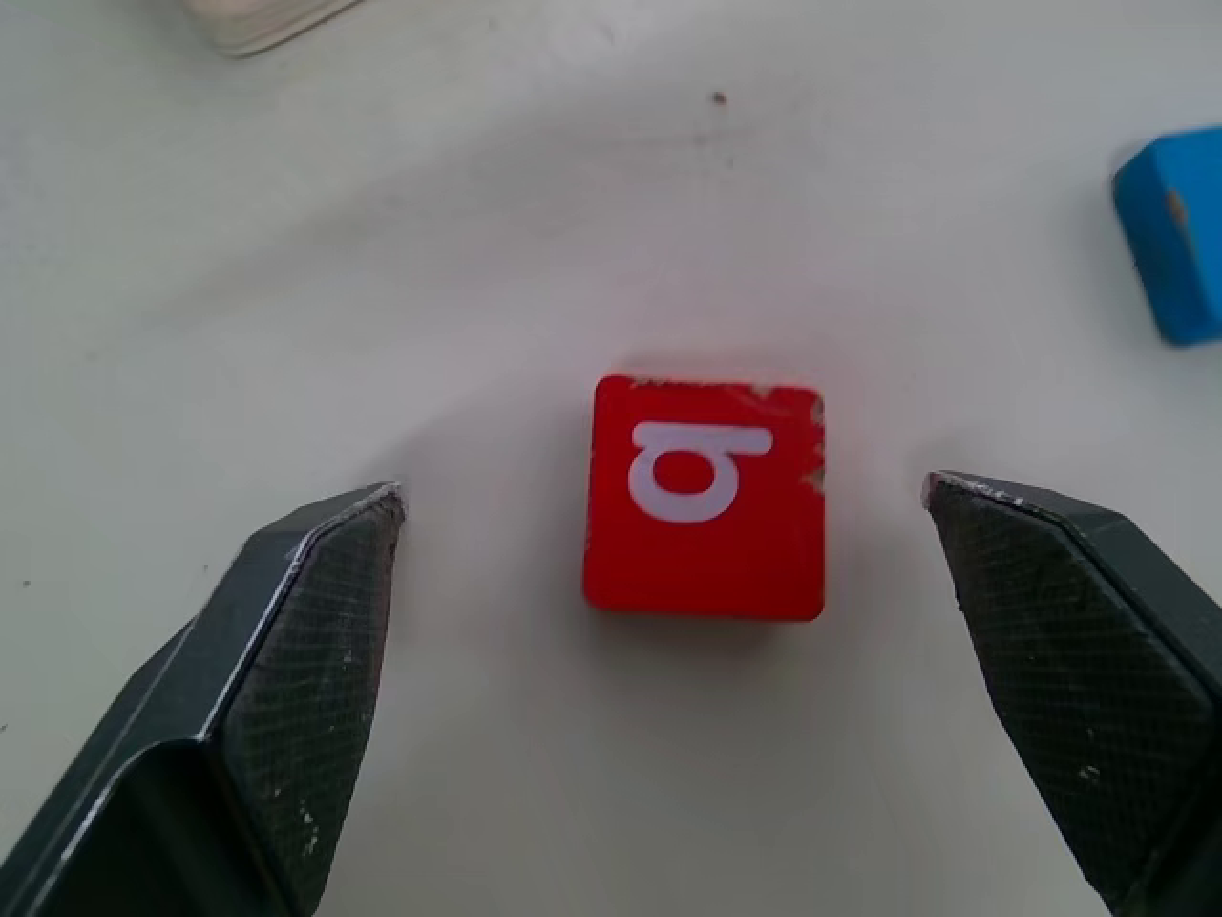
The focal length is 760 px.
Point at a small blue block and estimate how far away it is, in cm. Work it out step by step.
Position in the image: (1169, 191)
Opposite edges: (1167, 136), (1167, 339)
Size in the image = 339 - 136 = 203 px
True size ≈ 2.9 cm
Depth = focal length * true size / size in the image = 760 * 2.9 / 203 = 10.9 cm
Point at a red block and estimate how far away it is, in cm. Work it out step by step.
Position in the image: (707, 472)
Opposite edges: (591, 492), (823, 506)
Size in the image = sqrt((823 - 591)^2 + (506 - 492)^2) = 232 px
True size ≈ 2.9 cm
Depth = focal length * true size / size in the image = 760 * 2.9 / 232 = 9.5 cm
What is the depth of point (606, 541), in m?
0.09
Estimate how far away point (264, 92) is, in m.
0.12
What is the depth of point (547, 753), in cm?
9.5
